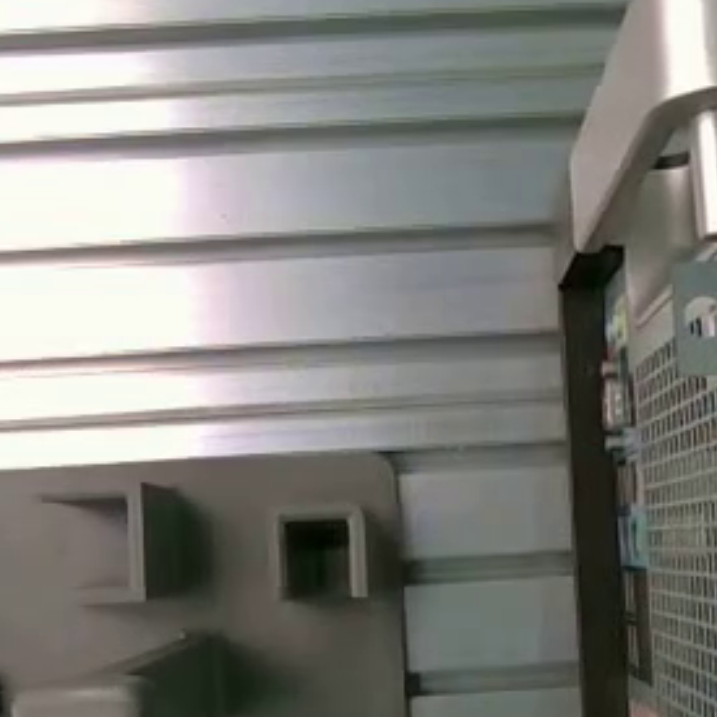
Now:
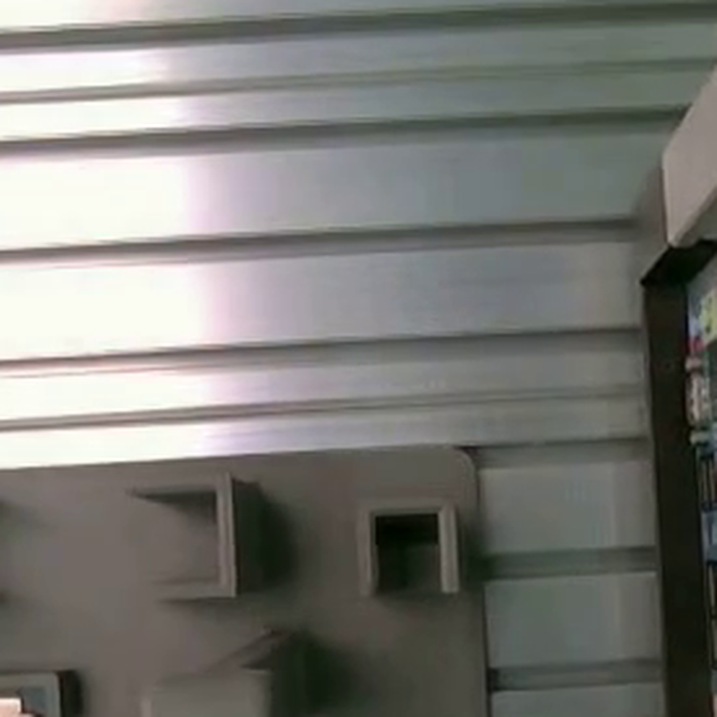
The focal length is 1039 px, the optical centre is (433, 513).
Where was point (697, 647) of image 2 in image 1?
[614, 652]
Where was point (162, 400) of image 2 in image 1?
[84, 405]
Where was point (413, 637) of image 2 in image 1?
[332, 641]
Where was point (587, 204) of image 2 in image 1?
[509, 209]
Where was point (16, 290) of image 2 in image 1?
out of view
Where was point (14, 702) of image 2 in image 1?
out of view
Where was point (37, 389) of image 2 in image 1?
out of view
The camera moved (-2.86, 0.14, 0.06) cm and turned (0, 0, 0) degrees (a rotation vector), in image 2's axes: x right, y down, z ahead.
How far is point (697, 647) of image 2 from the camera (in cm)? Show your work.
In image 1: (614, 652)
Lens distortion: small
Without the rotation = (614, 652) rotated by (0, 0, 0) degrees = (614, 652)
Shift in x = 614 - 697 = -83 px
Pixels from centre = 614 - 433 = 181 px
Depth = (focal length * move right - pixels from centre * move ahead) / shift = (1039 * (-2.86) - 181 * 0.06) / (-83) = (-2971.54 - 10.86) / (-83) = -2982.4 / (-83) = 35.9 cm
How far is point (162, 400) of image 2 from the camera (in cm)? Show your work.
In image 1: (84, 405)
Lens distortion: small
Without the rotation = (84, 405) rotated by (0, 0, 0) degrees = (84, 405)
Shift in x = 84 - 162 = -78 px
Pixels from centre = 84 - 433 = -349 px
Depth = (focal length * move right - pixels from centre * move ahead) / shift = (1039 * (-2.86) - (-349) * 0.06) / (-78) = (-2971.54 - (-20.94)) / (-78) = -2950.6 / (-78) = 37.8 cm
